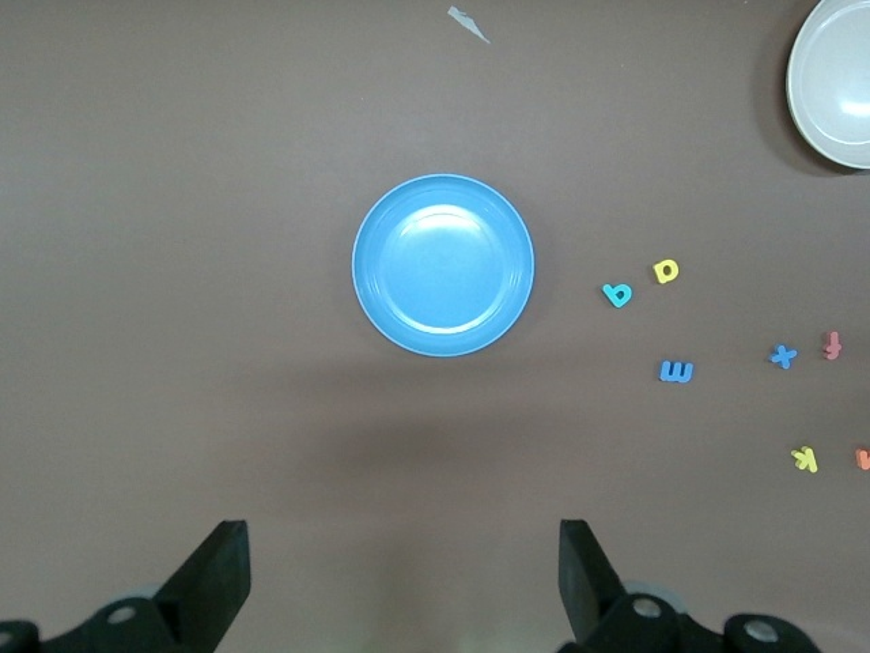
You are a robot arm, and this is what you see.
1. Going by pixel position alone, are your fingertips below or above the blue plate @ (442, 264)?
below
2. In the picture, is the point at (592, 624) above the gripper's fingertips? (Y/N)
N
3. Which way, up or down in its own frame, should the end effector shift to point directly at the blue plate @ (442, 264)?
up
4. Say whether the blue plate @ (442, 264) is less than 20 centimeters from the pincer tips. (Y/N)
N
